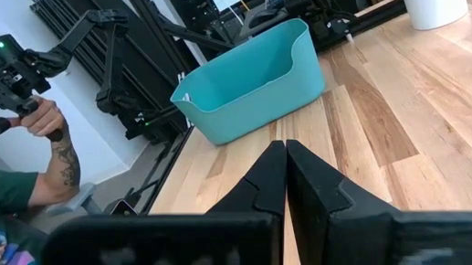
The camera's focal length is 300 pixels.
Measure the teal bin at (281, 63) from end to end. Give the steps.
Real size ≈ 23.8 cm
Opposite edges: (187, 117), (315, 52)
Size in pixels = √((315 − 187)² + (117 − 52)²) = 144 px
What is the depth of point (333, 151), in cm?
38.4
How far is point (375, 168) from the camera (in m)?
0.325
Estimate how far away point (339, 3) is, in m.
1.017
